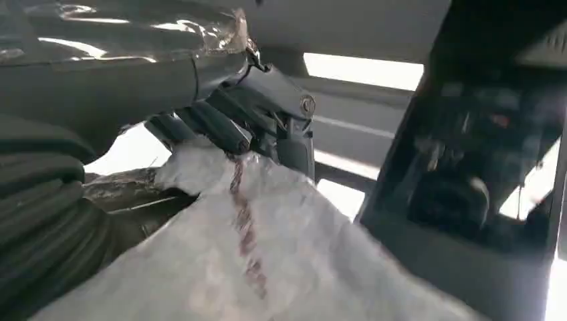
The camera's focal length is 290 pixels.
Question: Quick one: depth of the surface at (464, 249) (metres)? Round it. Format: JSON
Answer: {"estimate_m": 0.24}

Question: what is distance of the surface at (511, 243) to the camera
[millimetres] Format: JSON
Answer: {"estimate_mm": 230}

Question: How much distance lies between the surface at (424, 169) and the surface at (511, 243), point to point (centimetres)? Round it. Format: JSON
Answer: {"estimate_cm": 9}

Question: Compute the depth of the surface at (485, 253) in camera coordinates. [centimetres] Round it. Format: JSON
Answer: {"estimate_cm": 23}

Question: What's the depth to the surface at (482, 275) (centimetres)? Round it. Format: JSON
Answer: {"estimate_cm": 22}

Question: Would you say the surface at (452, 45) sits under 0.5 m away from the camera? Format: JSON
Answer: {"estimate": true}

